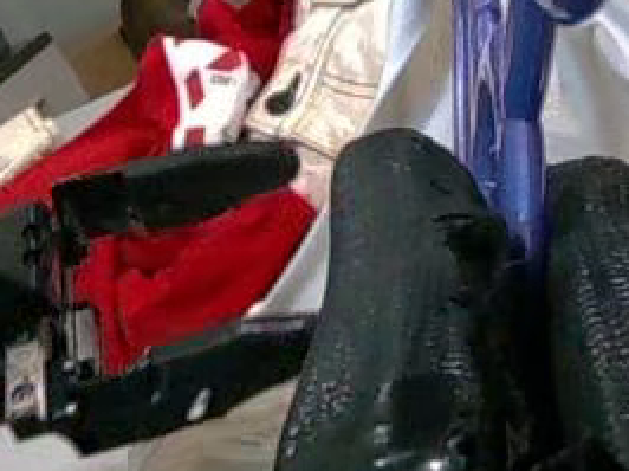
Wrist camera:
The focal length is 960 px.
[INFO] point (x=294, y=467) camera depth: 0.06 metres
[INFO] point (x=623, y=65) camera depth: 0.24 metres
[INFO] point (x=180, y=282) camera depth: 0.46 metres
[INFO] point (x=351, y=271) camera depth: 0.07 metres
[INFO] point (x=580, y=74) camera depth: 0.24 metres
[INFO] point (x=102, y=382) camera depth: 0.27 metres
